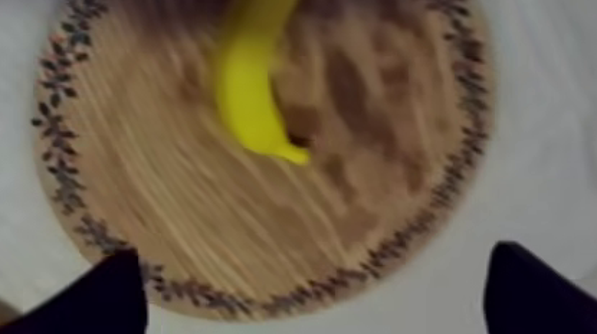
**The board at (379, 146): more than 28 inches from the lens or not?**
No.

**Find a banana. Give the pixel, then the depth in inches.**
(261, 35), 11.0 inches

**Does the gap between the lens and the spot at pixel (524, 212) exceed 10 inches?**
Yes.

**From the spot at pixel (141, 137), how far is the spot at pixel (61, 251) (inches)? Leave out the unit.**
4.2

